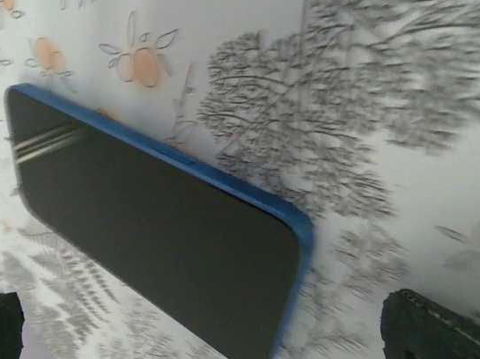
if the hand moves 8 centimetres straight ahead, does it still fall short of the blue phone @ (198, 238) Nope
